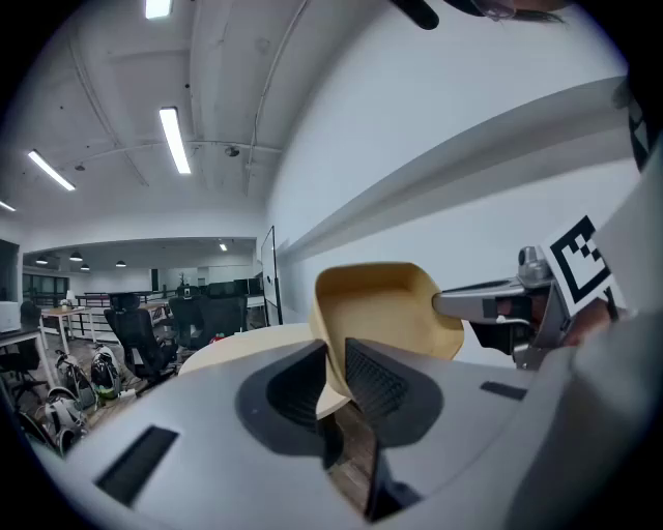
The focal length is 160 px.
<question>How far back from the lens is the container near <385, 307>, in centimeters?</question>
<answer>around 16.4 centimeters</answer>
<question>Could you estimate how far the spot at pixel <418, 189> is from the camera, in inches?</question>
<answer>around 24.5 inches</answer>
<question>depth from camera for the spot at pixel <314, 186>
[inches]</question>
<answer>around 44.5 inches</answer>
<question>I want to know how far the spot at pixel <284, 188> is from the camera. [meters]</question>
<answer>around 1.927 meters</answer>
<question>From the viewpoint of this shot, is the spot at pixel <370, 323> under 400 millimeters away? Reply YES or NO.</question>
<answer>YES</answer>
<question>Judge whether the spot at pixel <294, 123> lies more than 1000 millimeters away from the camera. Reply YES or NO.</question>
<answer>YES</answer>
